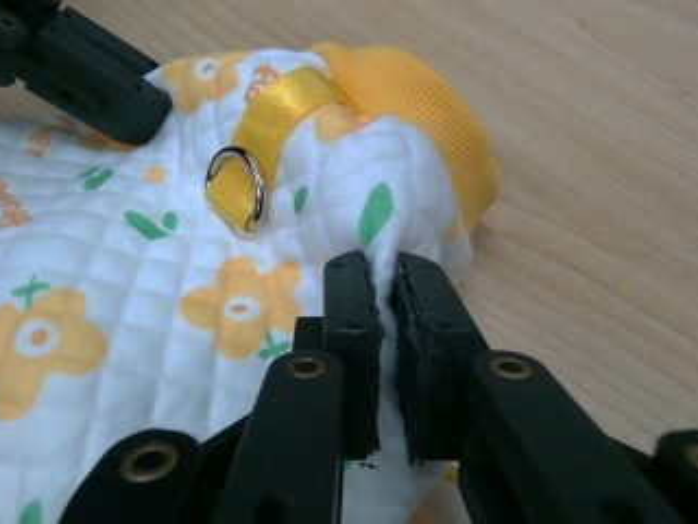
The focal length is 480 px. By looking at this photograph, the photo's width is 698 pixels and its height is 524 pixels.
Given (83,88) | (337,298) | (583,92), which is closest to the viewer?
(337,298)

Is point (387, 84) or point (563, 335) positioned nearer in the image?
point (387, 84)

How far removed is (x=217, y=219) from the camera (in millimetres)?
120

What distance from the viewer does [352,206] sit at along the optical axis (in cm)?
9.3

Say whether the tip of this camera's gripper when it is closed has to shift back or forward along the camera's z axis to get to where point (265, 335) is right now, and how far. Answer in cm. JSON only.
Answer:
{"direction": "back", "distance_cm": 1.8}

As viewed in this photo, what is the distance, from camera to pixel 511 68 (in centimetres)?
20.7

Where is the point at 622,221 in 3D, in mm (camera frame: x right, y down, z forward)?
(94, -14, 165)

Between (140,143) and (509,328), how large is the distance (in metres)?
0.133

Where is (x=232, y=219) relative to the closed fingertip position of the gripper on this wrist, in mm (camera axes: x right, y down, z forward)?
(-34, -17, 2)

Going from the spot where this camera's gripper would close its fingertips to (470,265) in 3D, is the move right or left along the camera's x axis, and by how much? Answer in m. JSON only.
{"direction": "right", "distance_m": 0.032}

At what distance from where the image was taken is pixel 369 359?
73 mm

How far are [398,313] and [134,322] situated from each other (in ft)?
0.167

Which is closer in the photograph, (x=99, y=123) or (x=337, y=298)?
(x=337, y=298)

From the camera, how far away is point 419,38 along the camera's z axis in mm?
222

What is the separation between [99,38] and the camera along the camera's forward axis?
0.149 metres

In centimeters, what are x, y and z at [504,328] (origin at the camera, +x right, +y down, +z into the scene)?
(4.9, 2.1, 14.9)

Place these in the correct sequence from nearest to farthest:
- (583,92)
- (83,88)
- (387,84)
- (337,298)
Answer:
(337,298) → (387,84) → (83,88) → (583,92)

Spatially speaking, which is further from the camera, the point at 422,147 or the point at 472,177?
the point at 472,177

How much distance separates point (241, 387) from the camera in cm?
8.9

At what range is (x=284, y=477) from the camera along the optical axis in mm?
49

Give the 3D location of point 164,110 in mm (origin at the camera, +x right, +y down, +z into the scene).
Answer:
(-57, -47, 145)

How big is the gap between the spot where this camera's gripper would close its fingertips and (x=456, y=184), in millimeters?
34

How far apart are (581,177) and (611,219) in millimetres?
20

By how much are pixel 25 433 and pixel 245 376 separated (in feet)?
0.124

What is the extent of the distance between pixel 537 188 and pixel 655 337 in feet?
0.205

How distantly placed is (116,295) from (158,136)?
77mm

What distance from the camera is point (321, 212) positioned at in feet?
0.318
